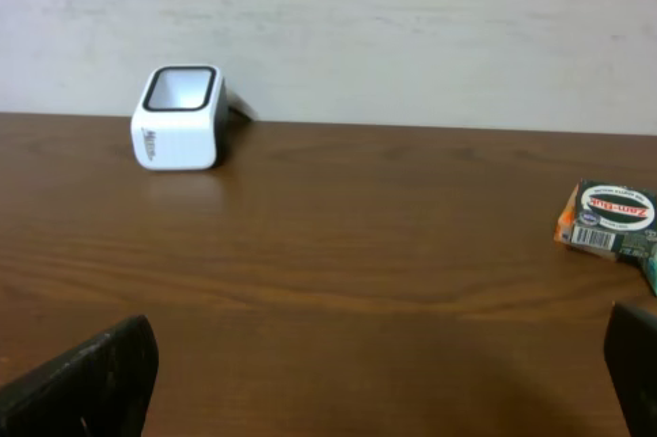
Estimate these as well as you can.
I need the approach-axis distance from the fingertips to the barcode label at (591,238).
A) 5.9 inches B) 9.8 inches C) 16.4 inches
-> B
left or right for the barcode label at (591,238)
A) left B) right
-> B
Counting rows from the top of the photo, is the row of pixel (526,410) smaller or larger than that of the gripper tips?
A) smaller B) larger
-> B
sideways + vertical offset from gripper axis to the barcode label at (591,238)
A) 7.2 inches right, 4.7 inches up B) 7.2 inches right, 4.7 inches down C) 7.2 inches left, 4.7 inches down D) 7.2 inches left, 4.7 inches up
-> B
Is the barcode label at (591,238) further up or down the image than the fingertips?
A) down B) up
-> B
